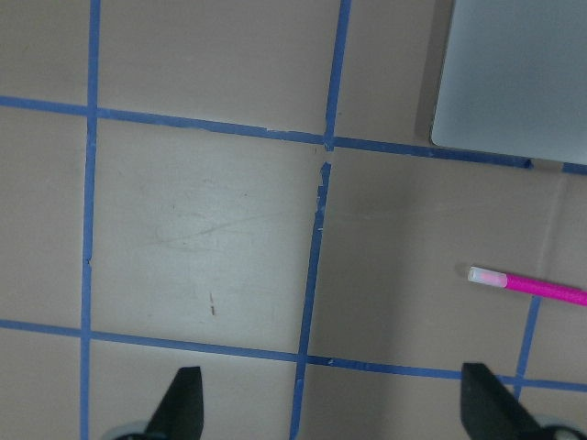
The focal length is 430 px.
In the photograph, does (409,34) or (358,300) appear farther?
(358,300)

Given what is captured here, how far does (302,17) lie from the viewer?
0.411 meters

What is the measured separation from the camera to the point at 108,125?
1.421 ft

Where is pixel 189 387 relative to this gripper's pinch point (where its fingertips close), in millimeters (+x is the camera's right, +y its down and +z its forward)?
(-45, -7, -30)

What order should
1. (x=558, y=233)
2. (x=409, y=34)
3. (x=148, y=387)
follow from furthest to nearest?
1. (x=148, y=387)
2. (x=558, y=233)
3. (x=409, y=34)

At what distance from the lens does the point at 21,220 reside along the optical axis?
453 mm

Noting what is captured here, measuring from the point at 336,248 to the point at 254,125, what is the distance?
0.154 m

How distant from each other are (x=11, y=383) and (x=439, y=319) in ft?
1.614

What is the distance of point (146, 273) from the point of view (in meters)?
0.461

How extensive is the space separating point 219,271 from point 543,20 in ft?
1.319

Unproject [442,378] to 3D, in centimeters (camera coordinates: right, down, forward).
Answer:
(16.4, 17.5, 47.5)

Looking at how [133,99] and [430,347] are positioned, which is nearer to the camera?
[133,99]

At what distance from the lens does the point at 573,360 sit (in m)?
0.467

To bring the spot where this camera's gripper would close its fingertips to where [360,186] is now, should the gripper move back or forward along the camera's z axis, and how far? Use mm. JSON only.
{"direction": "forward", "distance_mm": 278}

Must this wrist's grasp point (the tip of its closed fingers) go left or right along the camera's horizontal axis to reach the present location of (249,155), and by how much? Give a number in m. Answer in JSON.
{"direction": "left", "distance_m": 0.060}

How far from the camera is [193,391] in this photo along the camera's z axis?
0.439 ft

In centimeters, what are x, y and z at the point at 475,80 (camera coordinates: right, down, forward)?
(17.3, -13.6, 40.9)

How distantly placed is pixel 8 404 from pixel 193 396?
0.496m

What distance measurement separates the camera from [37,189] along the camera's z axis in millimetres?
447

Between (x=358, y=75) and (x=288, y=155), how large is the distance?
0.341 feet

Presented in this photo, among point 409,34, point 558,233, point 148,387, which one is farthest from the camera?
point 148,387

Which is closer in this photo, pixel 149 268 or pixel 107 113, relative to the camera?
pixel 107 113

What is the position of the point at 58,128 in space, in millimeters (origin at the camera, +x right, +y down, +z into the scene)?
(-243, -95, 435)

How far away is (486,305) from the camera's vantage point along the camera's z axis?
45.9 centimetres

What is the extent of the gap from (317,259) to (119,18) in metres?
0.311

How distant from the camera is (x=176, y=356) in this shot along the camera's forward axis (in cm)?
47.7

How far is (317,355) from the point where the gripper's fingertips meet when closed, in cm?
32.6
